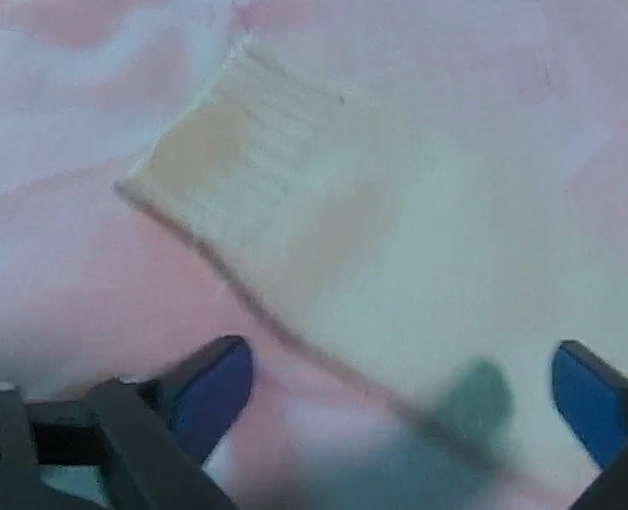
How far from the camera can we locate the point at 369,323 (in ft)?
0.527

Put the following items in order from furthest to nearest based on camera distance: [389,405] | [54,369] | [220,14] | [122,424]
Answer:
[220,14]
[389,405]
[54,369]
[122,424]

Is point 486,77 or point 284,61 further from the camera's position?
point 486,77

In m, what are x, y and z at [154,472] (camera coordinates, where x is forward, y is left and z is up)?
(0.076, 0.021, -0.028)

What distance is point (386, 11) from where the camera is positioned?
22.8 centimetres

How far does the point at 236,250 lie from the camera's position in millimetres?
155

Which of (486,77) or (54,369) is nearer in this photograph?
(54,369)

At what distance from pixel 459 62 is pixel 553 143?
0.161 ft

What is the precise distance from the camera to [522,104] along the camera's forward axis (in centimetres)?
23.8

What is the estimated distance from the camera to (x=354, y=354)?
15.4cm

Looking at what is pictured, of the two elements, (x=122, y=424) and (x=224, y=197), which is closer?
(x=122, y=424)

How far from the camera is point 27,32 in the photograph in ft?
0.520

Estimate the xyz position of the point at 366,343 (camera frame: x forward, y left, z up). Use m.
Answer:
(0.157, -0.013, -0.022)

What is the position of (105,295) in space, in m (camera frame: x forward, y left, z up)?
(0.135, 0.047, -0.010)

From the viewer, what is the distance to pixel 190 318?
5.57 inches

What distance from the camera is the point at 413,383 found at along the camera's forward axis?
0.513 feet

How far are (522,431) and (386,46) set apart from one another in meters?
0.139

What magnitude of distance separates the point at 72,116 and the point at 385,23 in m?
0.125

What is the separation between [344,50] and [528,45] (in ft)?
0.336

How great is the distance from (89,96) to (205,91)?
3.4cm

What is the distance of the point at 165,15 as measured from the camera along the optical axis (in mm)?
182

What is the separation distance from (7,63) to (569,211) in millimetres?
193

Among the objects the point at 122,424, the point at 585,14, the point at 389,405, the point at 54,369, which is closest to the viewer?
the point at 122,424
